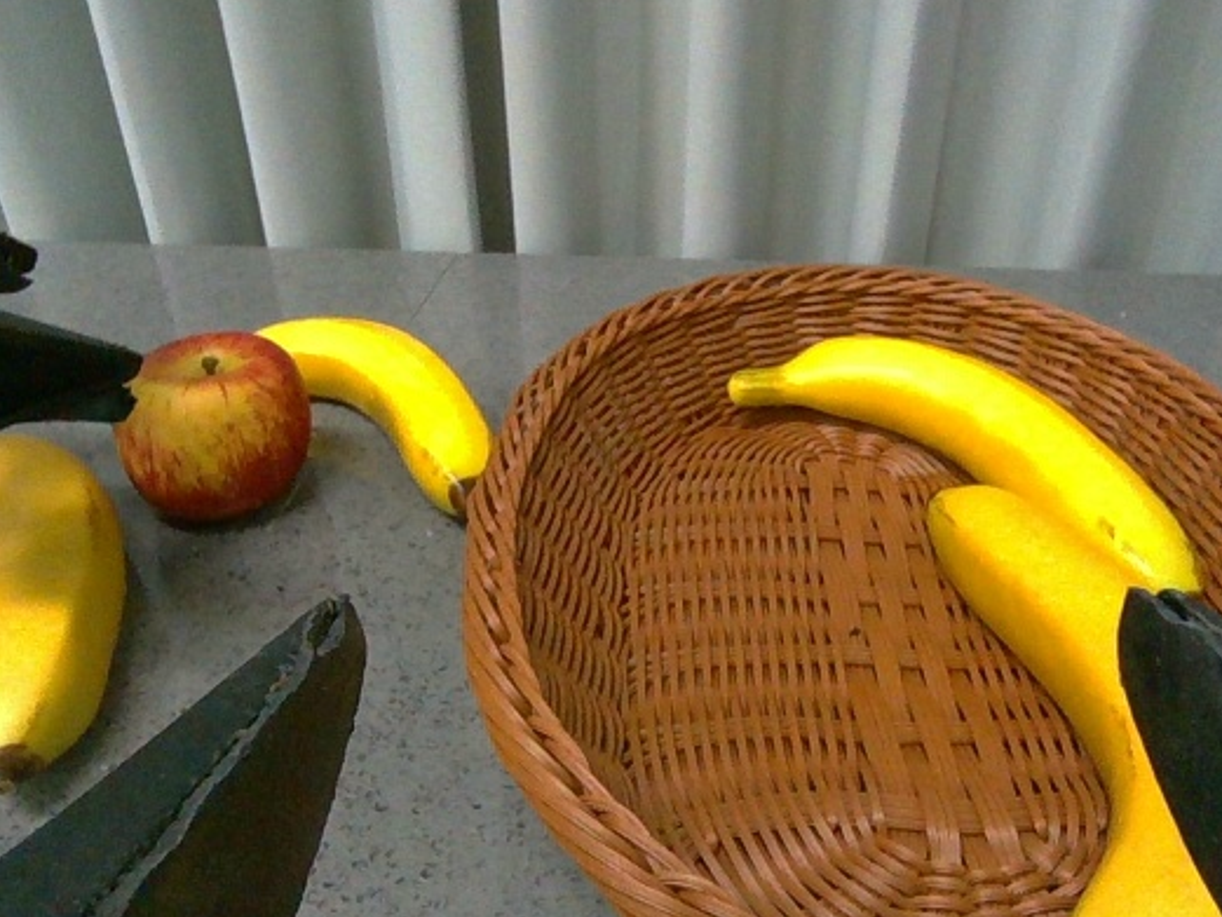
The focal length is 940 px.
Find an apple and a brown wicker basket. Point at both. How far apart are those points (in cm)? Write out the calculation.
Apple: at (216, 432), depth ≈ 34.4 cm
Brown wicker basket: at (747, 707), depth ≈ 28.0 cm
Difference in the image plane ≈ 20.5 cm
Depth difference = 34.4 − 28.0 = 6.4 cm
Distance = √(difference in the image plane² + depth difference²) = √(20.5² + 6.4²) = 21.5 cm
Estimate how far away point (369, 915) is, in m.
0.234
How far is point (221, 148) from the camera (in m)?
0.642
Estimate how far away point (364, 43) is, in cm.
61.5
